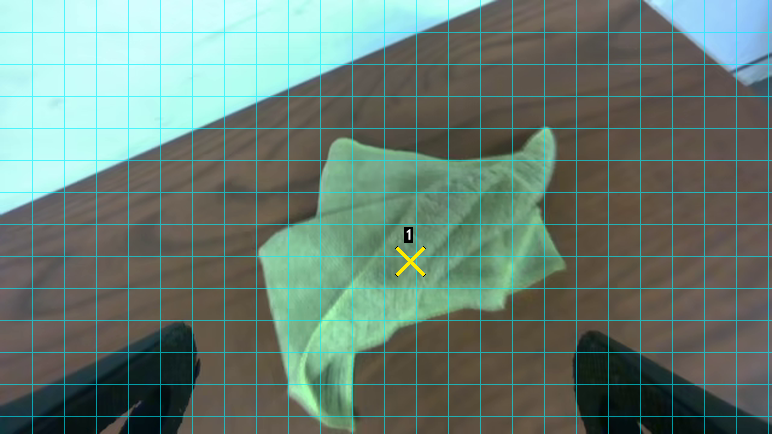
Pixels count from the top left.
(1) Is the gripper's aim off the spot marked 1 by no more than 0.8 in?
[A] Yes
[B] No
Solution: B
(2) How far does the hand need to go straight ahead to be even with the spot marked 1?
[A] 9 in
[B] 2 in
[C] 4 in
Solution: C
